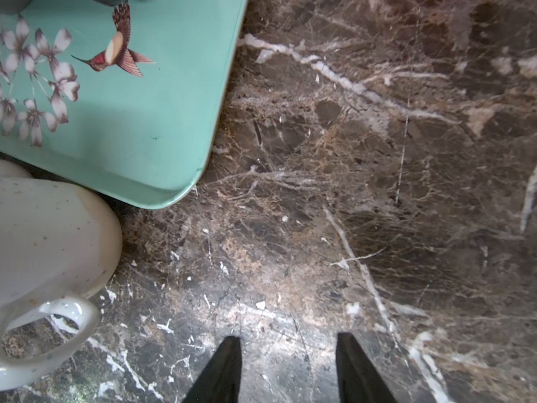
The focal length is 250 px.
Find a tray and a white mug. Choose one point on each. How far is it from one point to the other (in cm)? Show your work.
Tray: at (128, 143), depth ≈ 19.7 cm
White mug: at (26, 238), depth ≈ 13.6 cm
Difference in the image plane ≈ 6.4 cm
Depth difference = 19.7 - 13.6 = 6.1 cm
Distance = sqrt(difference in the image plane^2 + depth difference^2) = sqrt(6.4^2 + 6.1^2) = 8.8 cm
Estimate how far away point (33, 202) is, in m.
0.147
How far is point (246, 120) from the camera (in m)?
0.175
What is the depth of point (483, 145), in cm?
13.9
